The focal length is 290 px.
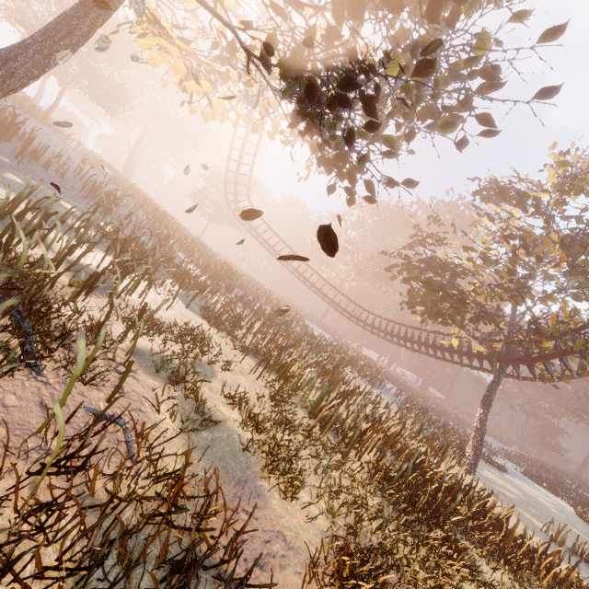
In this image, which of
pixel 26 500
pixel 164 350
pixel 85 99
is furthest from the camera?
pixel 85 99

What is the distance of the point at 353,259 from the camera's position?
162 ft

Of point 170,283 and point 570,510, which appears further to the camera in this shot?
point 570,510

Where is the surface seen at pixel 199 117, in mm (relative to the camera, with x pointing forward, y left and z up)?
(37375, 12088, 22483)

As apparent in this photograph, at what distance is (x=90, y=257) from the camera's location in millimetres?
8148

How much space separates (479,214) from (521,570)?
54.9 feet

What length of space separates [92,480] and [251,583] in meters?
1.91

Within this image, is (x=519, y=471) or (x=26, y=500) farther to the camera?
(x=519, y=471)

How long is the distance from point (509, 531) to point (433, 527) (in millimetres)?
6973

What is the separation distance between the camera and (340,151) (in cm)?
763

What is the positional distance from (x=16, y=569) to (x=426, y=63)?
702cm

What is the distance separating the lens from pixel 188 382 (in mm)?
5520

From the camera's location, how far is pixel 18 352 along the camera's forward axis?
3684 mm

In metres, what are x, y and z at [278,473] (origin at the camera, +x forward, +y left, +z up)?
(5.12, 0.28, -3.11)

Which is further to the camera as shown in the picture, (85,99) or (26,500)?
(85,99)

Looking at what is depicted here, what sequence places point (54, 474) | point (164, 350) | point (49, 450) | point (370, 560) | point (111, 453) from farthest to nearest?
point (164, 350), point (370, 560), point (111, 453), point (49, 450), point (54, 474)

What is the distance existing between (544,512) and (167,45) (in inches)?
1205

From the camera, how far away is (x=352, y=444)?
296 inches

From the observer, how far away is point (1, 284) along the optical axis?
416 centimetres

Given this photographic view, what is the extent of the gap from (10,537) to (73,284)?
3659 millimetres

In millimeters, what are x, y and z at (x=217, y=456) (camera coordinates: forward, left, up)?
(4449, 1161, -2454)

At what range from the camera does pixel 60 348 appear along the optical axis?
14.0ft

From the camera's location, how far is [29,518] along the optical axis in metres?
2.30
